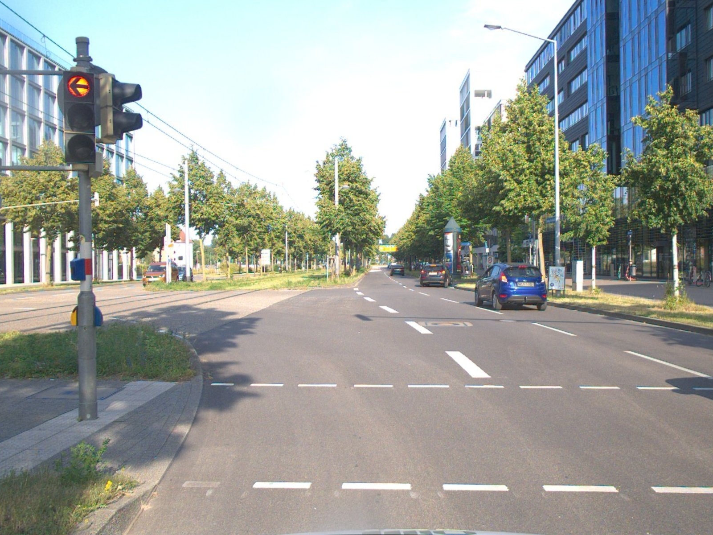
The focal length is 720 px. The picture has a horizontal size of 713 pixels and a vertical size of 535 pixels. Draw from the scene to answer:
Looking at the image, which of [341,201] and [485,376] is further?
[341,201]

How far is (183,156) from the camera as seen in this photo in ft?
193

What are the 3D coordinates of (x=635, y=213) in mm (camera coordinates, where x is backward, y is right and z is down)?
(-21218, 8337, -1543)

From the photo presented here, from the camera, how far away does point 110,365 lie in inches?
376

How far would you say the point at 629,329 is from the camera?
1632cm

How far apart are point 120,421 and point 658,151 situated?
1724 centimetres

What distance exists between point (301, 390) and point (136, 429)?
2.49m

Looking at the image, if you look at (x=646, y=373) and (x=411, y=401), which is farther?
(x=646, y=373)

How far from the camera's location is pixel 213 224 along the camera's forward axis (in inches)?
2384

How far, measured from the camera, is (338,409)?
7482mm

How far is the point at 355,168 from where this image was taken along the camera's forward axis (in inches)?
2298

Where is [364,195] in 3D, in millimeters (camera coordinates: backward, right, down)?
(-58472, 677, -5553)

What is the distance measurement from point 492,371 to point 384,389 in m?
2.21

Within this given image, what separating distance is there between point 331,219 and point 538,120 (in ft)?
53.2

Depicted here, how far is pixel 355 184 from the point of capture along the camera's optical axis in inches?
2276

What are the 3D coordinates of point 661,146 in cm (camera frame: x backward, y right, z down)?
(-2085, 895, -337)

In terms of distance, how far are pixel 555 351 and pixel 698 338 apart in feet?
13.4

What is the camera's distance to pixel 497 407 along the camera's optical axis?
7.54 m

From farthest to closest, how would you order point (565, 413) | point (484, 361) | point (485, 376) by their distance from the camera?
1. point (484, 361)
2. point (485, 376)
3. point (565, 413)

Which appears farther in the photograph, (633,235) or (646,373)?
(633,235)

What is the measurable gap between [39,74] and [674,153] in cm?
1741

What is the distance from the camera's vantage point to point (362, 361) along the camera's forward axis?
36.3 feet

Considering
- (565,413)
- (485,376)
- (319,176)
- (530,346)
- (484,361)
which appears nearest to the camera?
(565,413)
